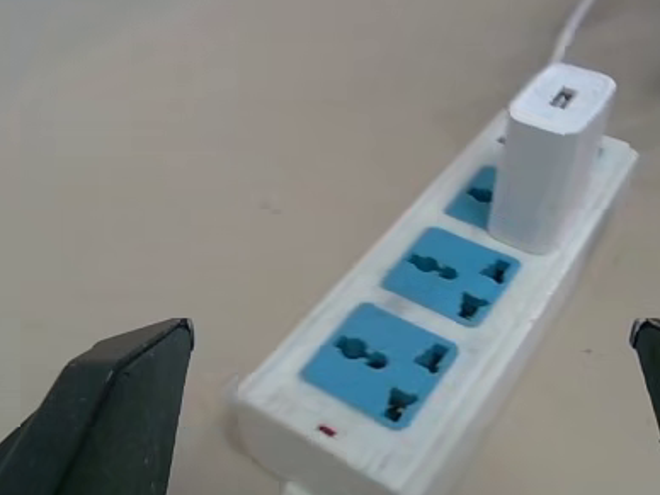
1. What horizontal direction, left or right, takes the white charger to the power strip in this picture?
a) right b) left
b) left
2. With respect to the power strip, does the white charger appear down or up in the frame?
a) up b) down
a) up
